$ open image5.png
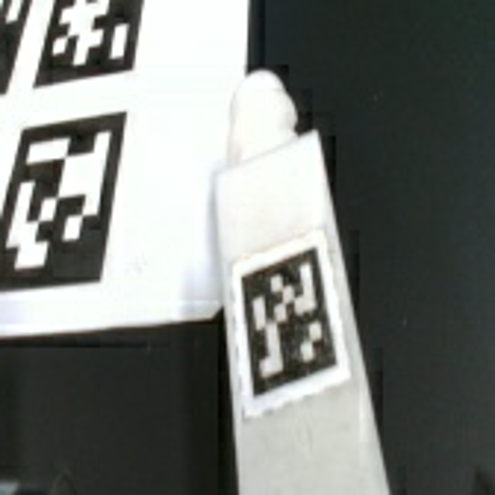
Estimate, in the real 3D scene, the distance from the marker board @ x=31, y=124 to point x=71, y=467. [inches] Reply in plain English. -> Straight line: 3.9 in.
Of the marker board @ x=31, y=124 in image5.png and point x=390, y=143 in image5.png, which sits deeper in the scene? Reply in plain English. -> The marker board @ x=31, y=124 in image5.png.
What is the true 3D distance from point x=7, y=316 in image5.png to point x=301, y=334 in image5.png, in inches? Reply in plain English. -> The distance is about 4.5 in.
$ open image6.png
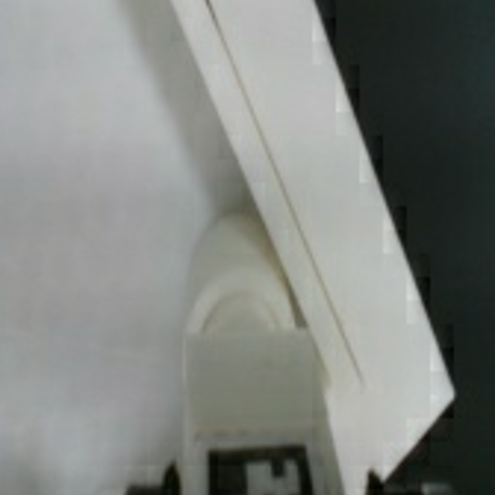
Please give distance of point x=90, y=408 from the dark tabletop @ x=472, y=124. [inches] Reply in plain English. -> Straight line: 5.5 in.
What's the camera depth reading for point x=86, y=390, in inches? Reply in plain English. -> 6.3 in.
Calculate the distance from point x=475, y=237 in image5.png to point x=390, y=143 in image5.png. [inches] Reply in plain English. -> About 1.3 in apart.
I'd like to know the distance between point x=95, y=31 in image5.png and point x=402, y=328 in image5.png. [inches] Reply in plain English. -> Somewhere around 6.2 in.
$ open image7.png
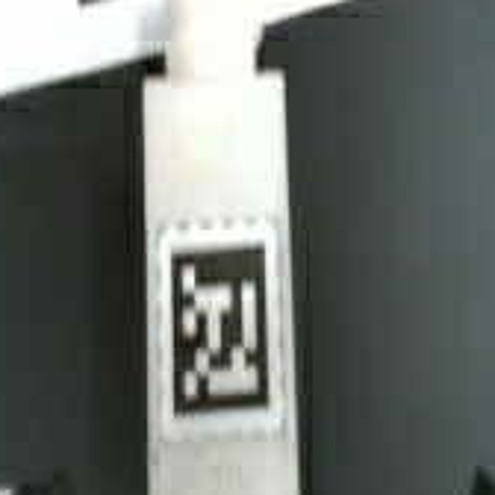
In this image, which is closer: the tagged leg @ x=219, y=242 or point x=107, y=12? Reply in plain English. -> The tagged leg @ x=219, y=242, I think.
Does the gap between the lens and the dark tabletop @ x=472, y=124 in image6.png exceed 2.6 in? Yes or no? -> Yes
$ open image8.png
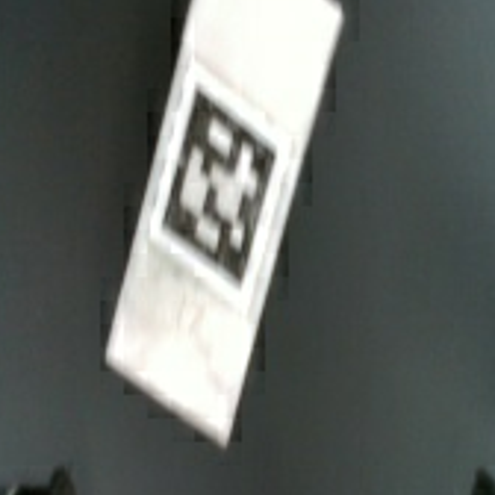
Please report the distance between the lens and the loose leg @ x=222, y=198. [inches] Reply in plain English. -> 4.2 in or so.
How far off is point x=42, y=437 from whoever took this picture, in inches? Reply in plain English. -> Point x=42, y=437 sits about 5.5 in away.
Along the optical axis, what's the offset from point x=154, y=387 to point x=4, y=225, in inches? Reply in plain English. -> Around 1.0 in deeper.
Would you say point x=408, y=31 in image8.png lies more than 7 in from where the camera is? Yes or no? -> No
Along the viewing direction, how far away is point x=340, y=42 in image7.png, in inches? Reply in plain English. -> I'd estimate 5.3 in.
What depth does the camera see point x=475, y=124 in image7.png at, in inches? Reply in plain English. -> Estimated at 5.2 in.
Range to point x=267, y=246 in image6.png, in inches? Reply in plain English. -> The camera is 5.5 in from point x=267, y=246 in image6.png.
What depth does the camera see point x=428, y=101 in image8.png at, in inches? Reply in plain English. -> The camera is 5.3 in from point x=428, y=101 in image8.png.
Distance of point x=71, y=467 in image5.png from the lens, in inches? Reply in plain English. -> Depth: 5.6 in.
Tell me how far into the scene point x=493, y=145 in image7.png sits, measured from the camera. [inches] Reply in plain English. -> About 5.2 in.
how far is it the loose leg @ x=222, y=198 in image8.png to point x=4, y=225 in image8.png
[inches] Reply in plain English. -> Straight line: 2.8 in.
